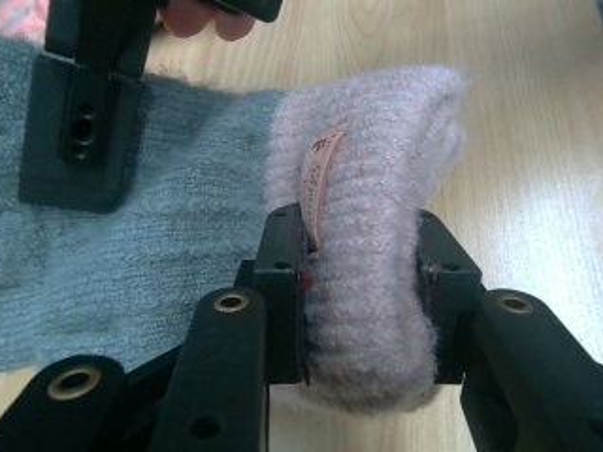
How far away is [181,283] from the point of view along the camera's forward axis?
10.8 cm

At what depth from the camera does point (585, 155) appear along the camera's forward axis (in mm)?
187

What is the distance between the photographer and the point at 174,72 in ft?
0.95

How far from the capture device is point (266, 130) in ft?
0.44

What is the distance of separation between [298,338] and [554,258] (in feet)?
0.47

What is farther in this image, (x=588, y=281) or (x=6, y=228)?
(x=588, y=281)

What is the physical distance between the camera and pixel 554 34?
22.0 cm

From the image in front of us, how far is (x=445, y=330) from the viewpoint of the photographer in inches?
3.08

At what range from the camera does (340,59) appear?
255 millimetres

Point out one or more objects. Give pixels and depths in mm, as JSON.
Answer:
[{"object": "fuzzy pink ribbed cuff", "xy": [374, 189], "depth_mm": 93}, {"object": "small peach label", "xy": [321, 177], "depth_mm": 100}]

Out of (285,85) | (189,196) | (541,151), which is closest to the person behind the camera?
(189,196)

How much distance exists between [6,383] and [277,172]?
201 mm

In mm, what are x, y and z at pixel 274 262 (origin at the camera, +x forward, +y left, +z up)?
(78, 5, -7)

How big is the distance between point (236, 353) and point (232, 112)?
0.10 metres

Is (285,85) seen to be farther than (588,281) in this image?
Yes

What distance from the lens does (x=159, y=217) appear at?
0.372 ft

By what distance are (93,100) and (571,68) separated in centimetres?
22.7

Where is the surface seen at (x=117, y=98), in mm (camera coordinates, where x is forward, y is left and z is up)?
(101, 45, 31)
